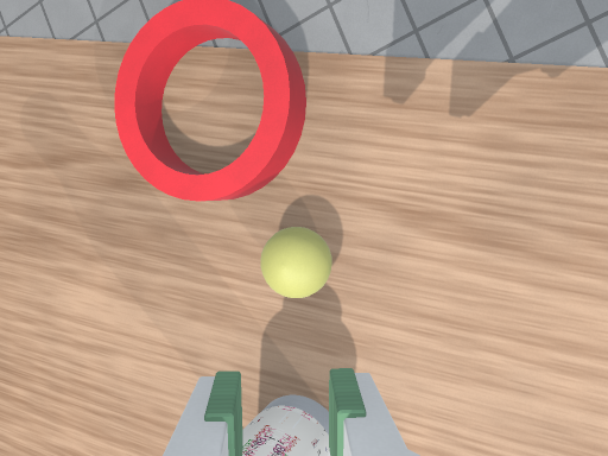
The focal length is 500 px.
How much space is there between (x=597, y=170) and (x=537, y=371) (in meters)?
0.095

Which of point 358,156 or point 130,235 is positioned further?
point 130,235

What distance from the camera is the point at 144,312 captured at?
12.10 inches

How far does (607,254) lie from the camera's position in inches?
8.74

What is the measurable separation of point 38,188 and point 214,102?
139mm

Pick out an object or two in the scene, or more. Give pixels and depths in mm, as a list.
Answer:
- ball [296,263]: 234 mm

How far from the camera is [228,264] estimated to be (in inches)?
11.25

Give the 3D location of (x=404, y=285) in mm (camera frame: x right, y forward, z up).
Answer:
(51, 253, -29)

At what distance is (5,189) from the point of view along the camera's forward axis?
339 mm

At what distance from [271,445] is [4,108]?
278mm

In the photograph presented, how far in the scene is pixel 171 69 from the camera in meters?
0.288

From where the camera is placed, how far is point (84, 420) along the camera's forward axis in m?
0.329

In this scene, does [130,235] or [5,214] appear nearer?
[130,235]

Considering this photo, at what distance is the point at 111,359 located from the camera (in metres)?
0.318

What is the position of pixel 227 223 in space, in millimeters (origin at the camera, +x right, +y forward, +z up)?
(-43, 284, 2)

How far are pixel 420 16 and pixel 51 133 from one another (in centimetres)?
23.6

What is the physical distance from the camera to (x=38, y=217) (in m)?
0.331

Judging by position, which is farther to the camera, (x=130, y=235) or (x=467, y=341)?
(x=130, y=235)
